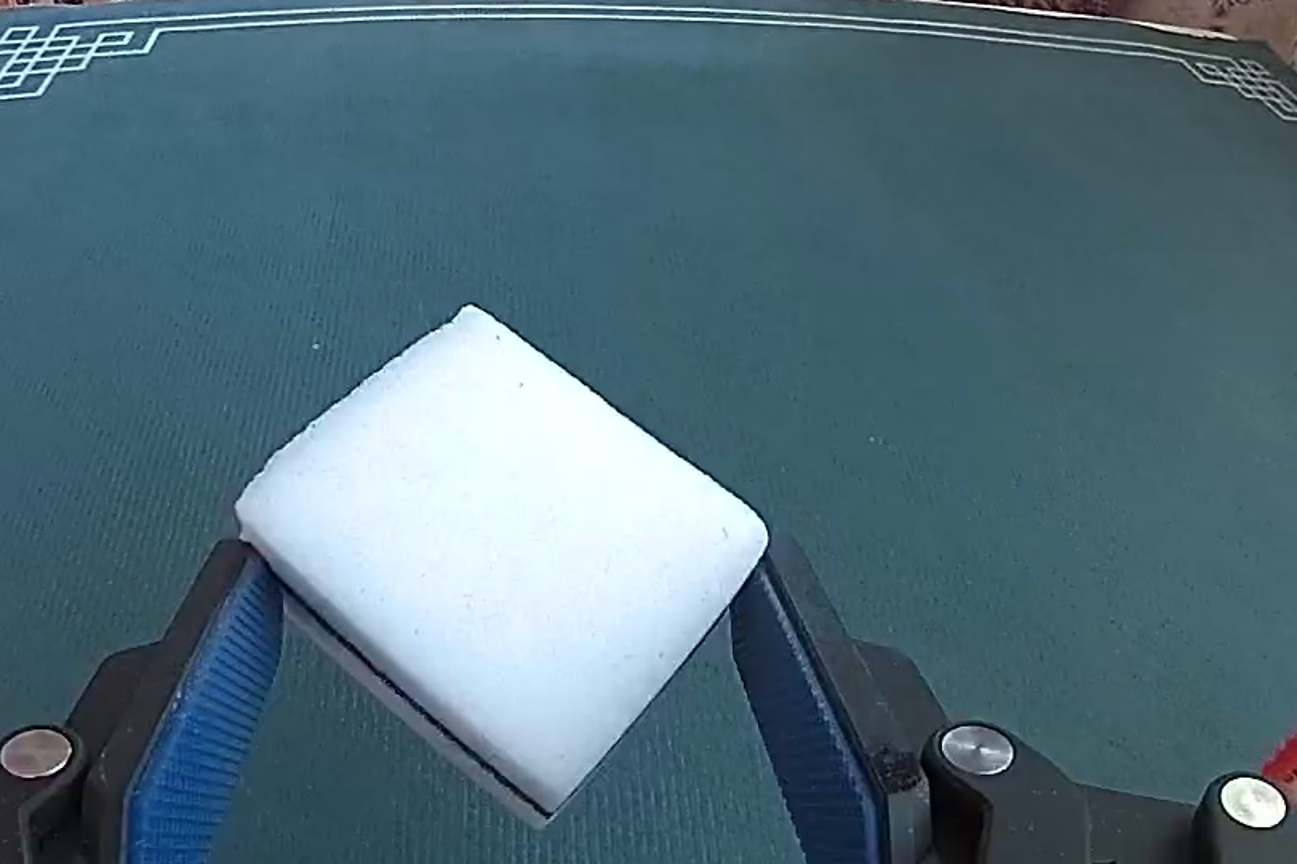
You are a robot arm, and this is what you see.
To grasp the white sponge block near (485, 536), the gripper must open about 5 centimeters.
